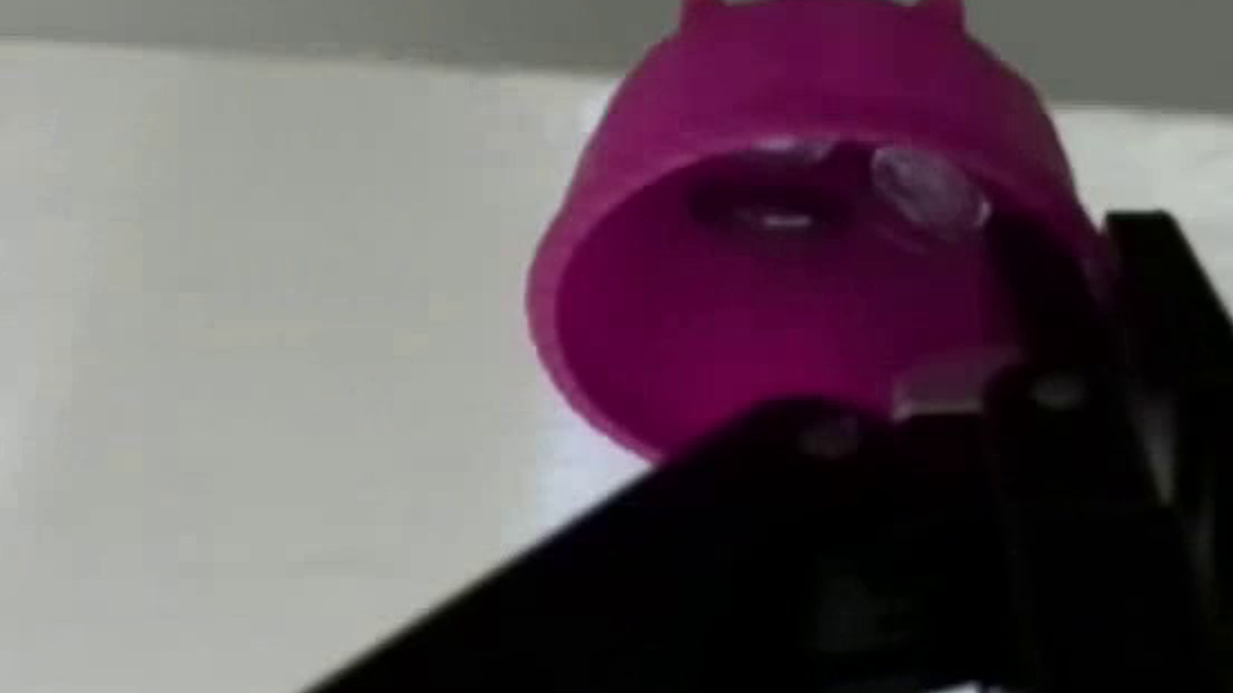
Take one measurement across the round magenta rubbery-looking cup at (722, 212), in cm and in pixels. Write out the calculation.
Real span ≈ 5.2 cm
Endpoints: (537, 248), (1061, 148)
Apparent span = √((1061 - 537)² + (248 - 148)²) = 533 px
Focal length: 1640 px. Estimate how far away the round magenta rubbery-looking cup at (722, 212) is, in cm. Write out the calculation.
Distance = focal length · real span / apparent span = 1640 · 5.2 / 533 = 16.0 cm
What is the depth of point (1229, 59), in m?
0.268
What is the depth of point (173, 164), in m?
0.250
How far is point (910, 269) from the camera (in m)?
0.192
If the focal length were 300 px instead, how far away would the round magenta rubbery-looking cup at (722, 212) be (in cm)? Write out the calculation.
Distance = focal length · real span / apparent span = 300 · 5.2 / 533 = 2.9 cm
